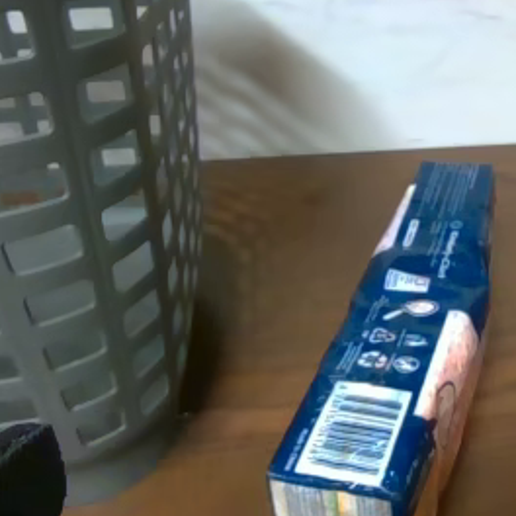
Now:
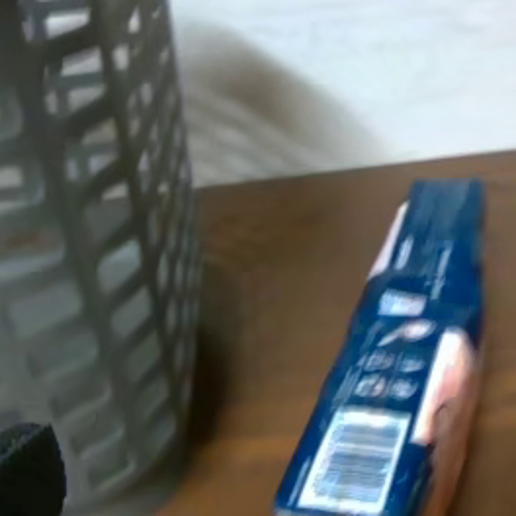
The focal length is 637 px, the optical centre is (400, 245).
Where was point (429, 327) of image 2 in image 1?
[434, 304]
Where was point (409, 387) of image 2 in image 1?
[413, 362]
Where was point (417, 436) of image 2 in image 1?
[419, 411]
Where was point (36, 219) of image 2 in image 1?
[41, 157]
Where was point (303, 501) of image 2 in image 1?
[301, 467]
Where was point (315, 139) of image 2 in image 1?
[323, 120]
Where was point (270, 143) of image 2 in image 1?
[278, 121]
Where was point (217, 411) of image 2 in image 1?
[211, 381]
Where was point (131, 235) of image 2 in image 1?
[139, 187]
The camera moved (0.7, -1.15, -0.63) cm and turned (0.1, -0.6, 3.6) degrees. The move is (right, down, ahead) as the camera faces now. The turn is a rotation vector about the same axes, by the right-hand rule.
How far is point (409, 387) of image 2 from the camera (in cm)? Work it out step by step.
Same point in image 1: (413, 362)
Lens distortion: small
With the camera's turn undone = (413, 362) rotated by (-0.1, 0.6, -3.6) degrees = (427, 362)
Parallax in y = 362 - 387 = -25 px
Pixels from centre = 362 - 245 = 117 px
Depth = (focal length × move down - pixels from centre × move ahead) / parallax = (637 × (-1.15) - 117 × (-0.63)) / (-25) = (-732.55 - (-73.71)) / (-25) = -658.84 / (-25) = 26.4 cm
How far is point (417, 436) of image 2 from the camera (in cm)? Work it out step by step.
Same point in image 1: (419, 411)
Lens distortion: small
With the camera's turn undone = (419, 411) rotated by (-0.1, 0.6, -3.6) degrees = (436, 411)
Parallax in y = 411 - 436 = -25 px
Pixels from centre = 411 - 245 = 166 px
Depth = (focal length × move down - pixels from centre × move ahead) / parallax = (637 × (-1.15) - 166 × (-0.63)) / (-25) = (-732.55 - (-104.58)) / (-25) = -627.97 / (-25) = 25.1 cm
